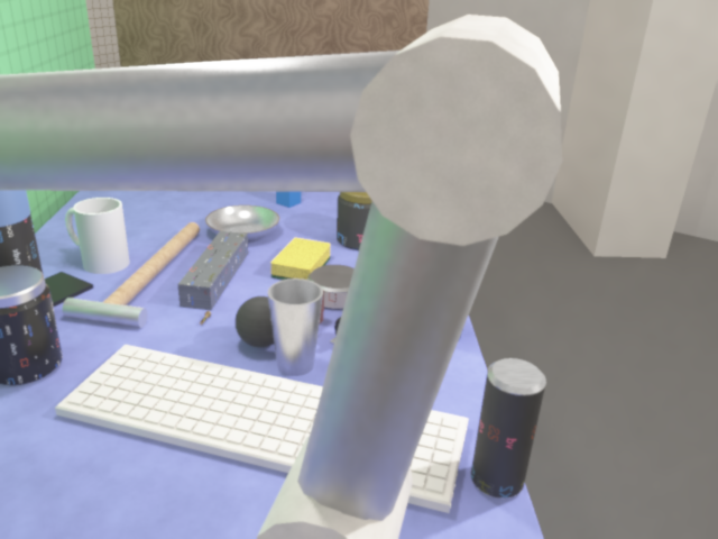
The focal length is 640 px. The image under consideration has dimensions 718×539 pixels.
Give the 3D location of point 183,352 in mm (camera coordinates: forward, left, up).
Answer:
(826, 225, -106)

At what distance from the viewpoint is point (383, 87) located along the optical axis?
0.923ft

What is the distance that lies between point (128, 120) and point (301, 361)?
1.565ft

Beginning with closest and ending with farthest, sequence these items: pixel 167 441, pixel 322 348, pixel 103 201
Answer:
pixel 167 441 → pixel 322 348 → pixel 103 201

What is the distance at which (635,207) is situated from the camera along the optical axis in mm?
2469

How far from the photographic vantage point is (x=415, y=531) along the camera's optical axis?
0.590 metres

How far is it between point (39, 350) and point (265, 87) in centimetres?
56.1

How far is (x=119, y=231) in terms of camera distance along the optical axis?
99.3 cm

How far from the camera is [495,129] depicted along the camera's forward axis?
27.7 centimetres

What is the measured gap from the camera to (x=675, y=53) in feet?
7.258

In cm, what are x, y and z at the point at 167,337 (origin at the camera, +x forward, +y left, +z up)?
(85.4, 25.3, -9.0)

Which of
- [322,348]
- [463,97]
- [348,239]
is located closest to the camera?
[463,97]

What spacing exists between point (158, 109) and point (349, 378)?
0.603ft

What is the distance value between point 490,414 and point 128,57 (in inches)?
53.26

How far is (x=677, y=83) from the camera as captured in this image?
88.95 inches

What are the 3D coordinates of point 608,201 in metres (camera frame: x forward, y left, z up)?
(2.456, -0.950, 0.258)

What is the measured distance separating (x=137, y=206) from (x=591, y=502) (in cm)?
115.1

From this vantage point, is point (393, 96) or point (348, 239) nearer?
point (393, 96)

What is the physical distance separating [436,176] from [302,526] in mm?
253

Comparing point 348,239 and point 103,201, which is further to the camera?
point 348,239

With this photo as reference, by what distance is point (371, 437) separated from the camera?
15.36 inches

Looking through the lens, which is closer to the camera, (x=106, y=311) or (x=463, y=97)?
(x=463, y=97)

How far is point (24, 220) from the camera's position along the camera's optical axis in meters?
0.807
